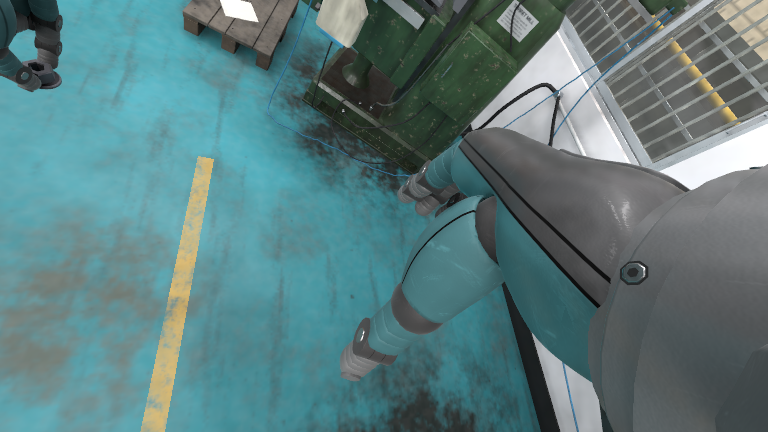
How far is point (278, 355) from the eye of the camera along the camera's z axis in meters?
1.321

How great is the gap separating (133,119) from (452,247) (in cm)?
189.2

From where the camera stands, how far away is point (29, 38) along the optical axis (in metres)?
1.358

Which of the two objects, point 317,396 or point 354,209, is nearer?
point 317,396

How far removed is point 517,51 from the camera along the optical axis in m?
1.521

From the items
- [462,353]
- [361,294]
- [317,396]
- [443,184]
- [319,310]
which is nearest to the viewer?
[443,184]

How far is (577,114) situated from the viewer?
1.939m

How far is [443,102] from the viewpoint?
67.02 inches

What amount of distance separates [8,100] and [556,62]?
9.856 ft

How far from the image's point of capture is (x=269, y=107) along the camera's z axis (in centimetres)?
187.0

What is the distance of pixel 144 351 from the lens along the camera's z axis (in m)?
1.108

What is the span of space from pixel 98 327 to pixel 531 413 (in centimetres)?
230.7

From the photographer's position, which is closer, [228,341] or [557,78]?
[228,341]

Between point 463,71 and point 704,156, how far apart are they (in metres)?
1.208

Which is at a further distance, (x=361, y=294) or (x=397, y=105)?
(x=397, y=105)

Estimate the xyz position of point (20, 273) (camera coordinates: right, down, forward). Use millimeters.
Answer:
(-1276, 202, 1034)

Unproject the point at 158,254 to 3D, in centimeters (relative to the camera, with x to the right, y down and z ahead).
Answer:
(-96.2, 16.4, 125.7)

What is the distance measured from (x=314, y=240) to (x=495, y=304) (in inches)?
54.62

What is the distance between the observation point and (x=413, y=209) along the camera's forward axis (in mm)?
2125

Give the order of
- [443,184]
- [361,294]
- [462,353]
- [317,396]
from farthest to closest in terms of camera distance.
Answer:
[462,353], [361,294], [317,396], [443,184]

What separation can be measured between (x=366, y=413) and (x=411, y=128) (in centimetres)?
168.8

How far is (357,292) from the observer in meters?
1.638

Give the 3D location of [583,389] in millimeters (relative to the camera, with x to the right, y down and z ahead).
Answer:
(1150, 1000, 1699)
